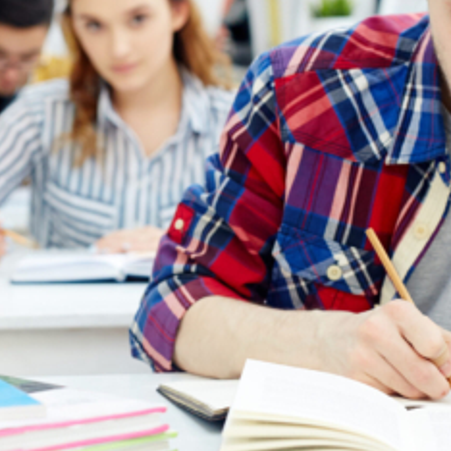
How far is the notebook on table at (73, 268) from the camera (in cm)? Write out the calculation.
Edges: (14, 267), (153, 267)
Real size ≈ 21.4 cm
Apparent size = 153 - 14 = 139 px
Focal length ≈ 1190 px
Distance = focal length * real size / apparent size = 1190 * 21.4 / 139 = 183.2 cm
